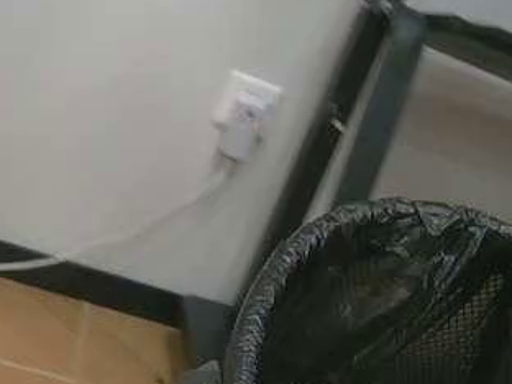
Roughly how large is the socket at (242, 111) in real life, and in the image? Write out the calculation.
Real span: about 13.0 cm
Endpoints: (220, 156), (259, 78)
Span in the image = sqrt((259 - 220)^2 + (156 - 78)^2) = 87 px
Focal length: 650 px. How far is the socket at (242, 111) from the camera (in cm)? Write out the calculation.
Depth = focal length * real span / span in the image = 650 * 13.0 / 87 = 97.1 cm
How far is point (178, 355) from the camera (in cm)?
102.5
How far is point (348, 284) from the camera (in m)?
0.245
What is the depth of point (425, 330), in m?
0.255
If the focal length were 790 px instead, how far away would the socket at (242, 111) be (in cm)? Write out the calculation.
Depth = focal length * real span / span in the image = 790 * 13.0 / 87 = 118.0 cm
